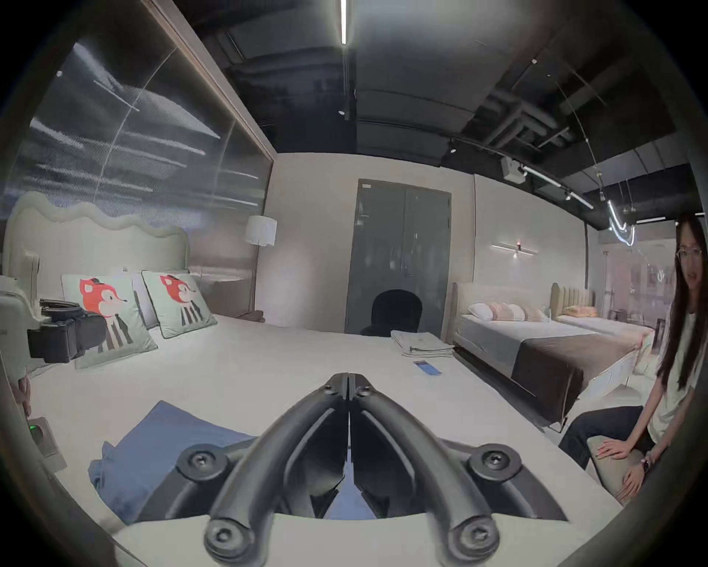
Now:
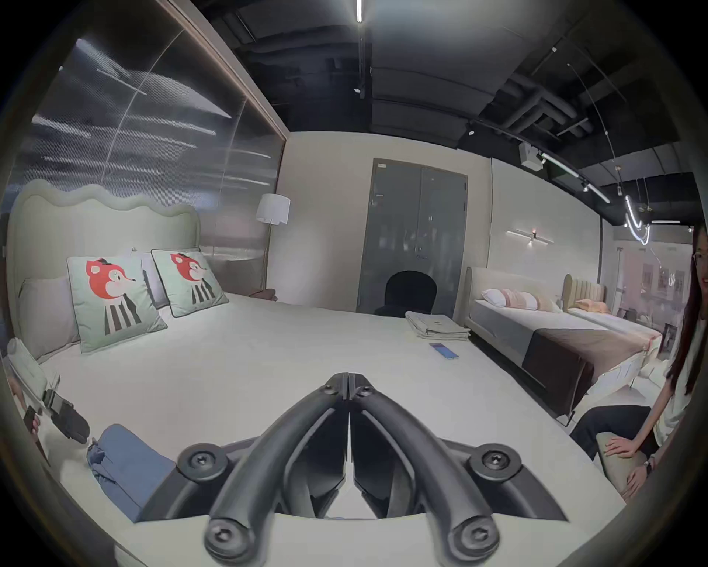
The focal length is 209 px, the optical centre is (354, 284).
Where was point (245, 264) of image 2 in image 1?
[233, 285]
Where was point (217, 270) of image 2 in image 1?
[206, 292]
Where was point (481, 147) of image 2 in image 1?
[463, 163]
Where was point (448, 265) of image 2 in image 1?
[435, 282]
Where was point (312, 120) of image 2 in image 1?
[299, 141]
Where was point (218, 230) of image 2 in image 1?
[207, 251]
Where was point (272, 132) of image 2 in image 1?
[260, 153]
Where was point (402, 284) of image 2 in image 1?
[388, 303]
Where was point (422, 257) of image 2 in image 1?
[408, 275]
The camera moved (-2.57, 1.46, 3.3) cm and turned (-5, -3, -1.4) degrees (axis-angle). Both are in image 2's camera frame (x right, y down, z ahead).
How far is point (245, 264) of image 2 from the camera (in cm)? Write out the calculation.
Same point in image 1: (233, 285)
Lens distortion: too large to triangulate
Estimated depth ≈ 230.1 cm
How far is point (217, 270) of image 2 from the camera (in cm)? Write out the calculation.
Same point in image 1: (206, 292)
Lens distortion: too large to triangulate
Estimated depth ≈ 178.6 cm
